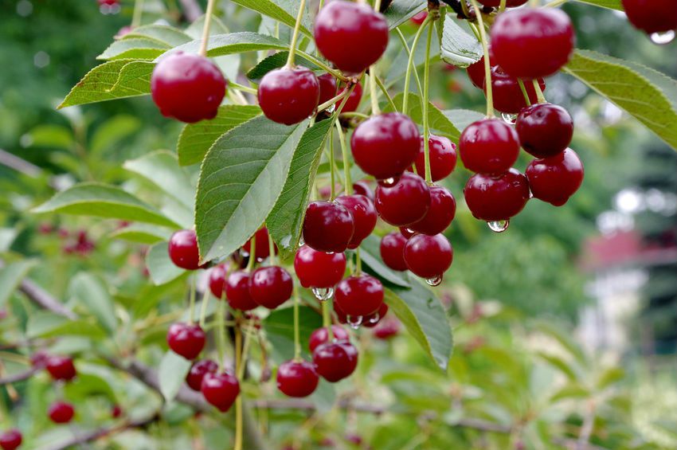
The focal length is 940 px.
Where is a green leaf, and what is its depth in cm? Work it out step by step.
Pixel: (241, 183)
Opposite edges: (201, 256), (275, 123)
Span in the image = sqrt((275 - 201)^2 + (256 - 123)^2) = 152 px
Physical span: about 4.5 cm
Distance = focal length * physical span / span in the image = 940 * 4.5 / 152 = 27.8 cm
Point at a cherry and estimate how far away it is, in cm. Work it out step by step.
Pixel: (532, 41)
Opposite edges: (491, 46), (574, 37)
Span in the image = sqrt((574 - 491)^2 + (46 - 37)^2) = 83 px
Physical span: about 1.9 cm
Distance = focal length * physical span / span in the image = 940 * 1.9 / 83 = 21.5 cm
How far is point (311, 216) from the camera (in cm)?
27.7
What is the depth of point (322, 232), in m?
0.272
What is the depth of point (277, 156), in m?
0.280
